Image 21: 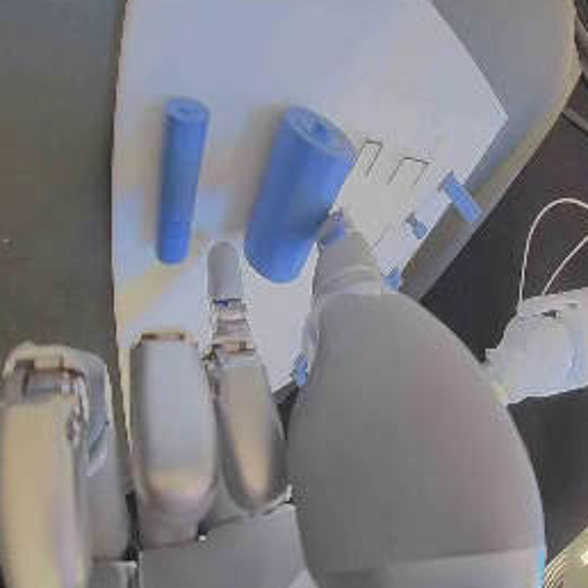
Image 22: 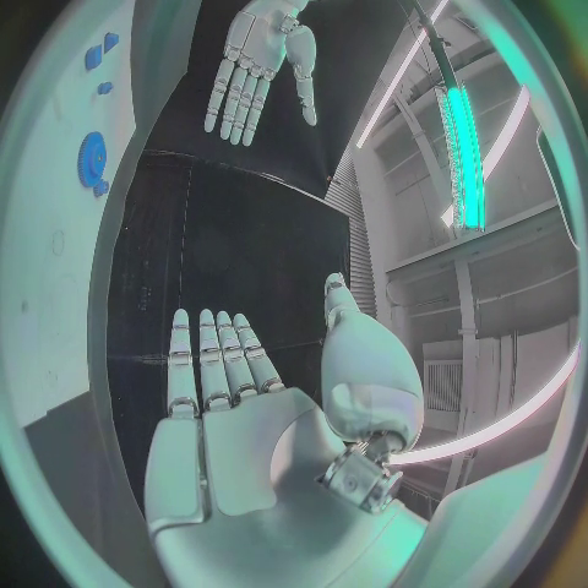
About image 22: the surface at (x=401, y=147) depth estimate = 1.81 metres
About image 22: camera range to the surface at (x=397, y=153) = 1.89 metres
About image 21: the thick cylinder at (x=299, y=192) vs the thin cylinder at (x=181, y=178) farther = the thick cylinder
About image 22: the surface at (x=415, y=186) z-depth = 1.74 metres
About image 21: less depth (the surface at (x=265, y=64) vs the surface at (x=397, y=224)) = the surface at (x=265, y=64)
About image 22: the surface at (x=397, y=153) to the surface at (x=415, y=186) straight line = 0.57 metres
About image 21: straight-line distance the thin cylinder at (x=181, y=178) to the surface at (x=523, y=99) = 0.41 metres
